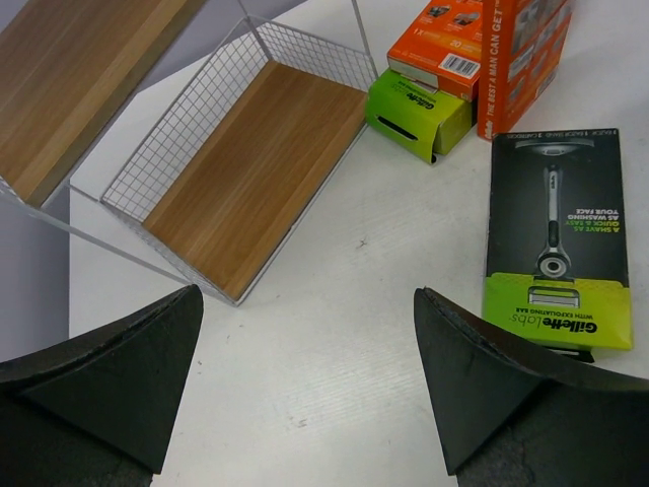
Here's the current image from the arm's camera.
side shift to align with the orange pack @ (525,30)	16 centimetres to the right
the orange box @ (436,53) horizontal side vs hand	Right
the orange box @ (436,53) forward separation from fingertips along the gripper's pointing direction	31 centimetres
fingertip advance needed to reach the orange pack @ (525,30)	24 centimetres
